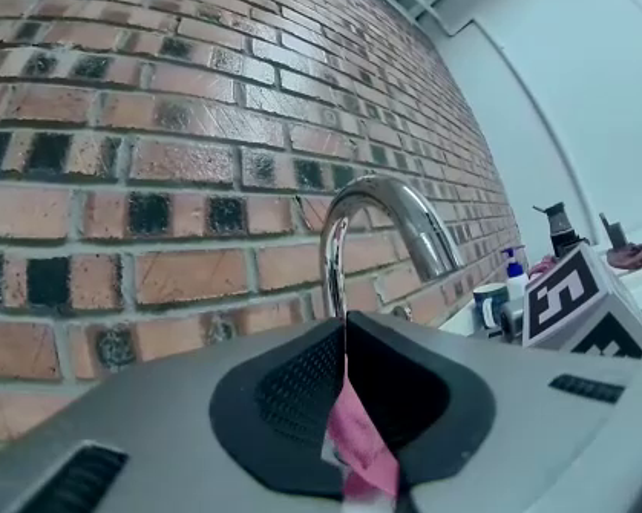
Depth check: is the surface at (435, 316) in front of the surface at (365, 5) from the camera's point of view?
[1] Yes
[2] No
1

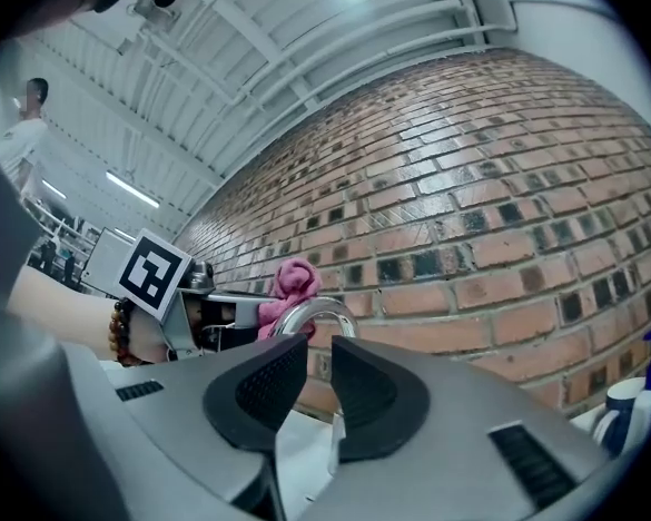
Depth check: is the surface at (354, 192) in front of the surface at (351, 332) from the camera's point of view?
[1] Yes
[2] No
2

